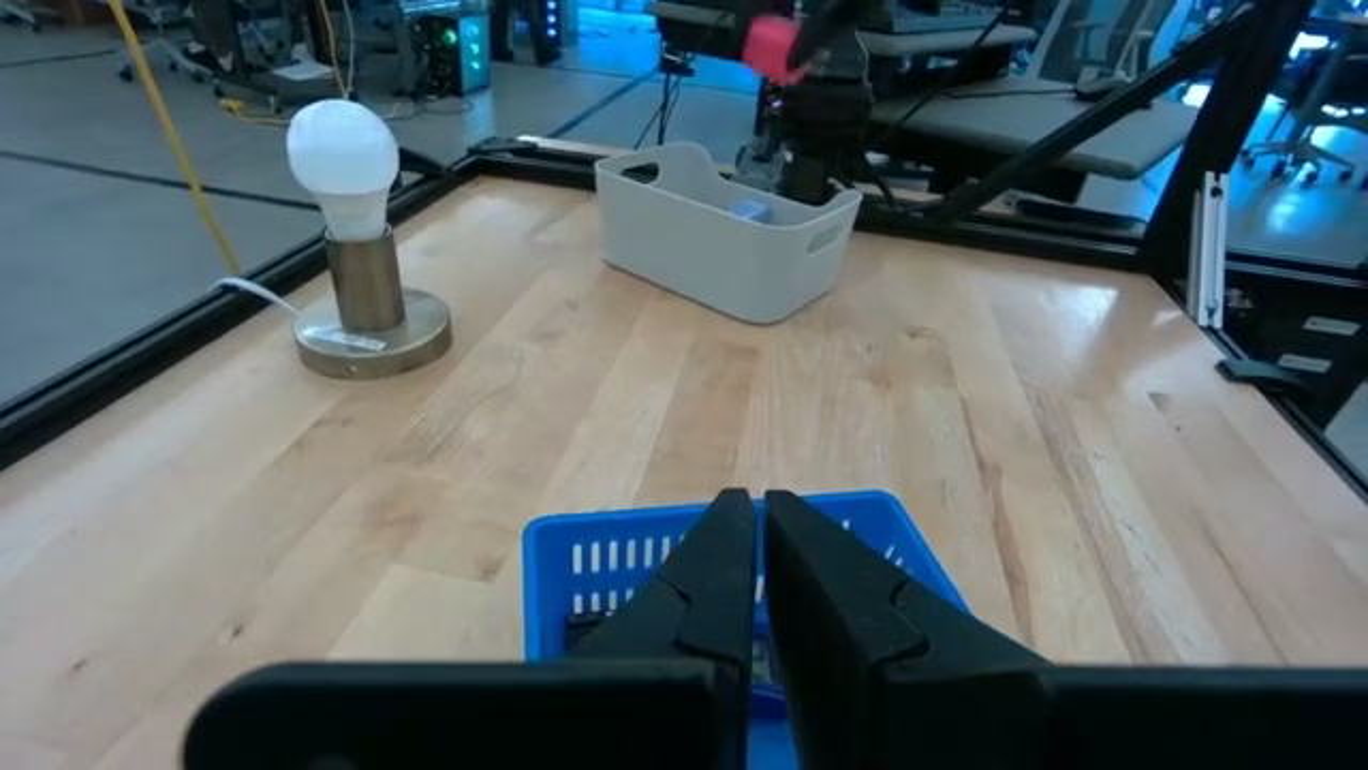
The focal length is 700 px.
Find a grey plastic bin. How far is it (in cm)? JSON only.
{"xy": [753, 268], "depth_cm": 51.0}
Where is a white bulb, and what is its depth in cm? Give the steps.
Location: (338, 140)
Edge pixels: (342, 101), (342, 240)
Span in pixels = 240 - 101 = 139 px
Actual span: about 7.8 cm
Distance = focal length * actual span / span in pixels = 700 * 7.8 / 139 = 39.3 cm
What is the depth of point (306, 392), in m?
0.413
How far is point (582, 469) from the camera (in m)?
0.379
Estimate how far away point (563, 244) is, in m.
0.636
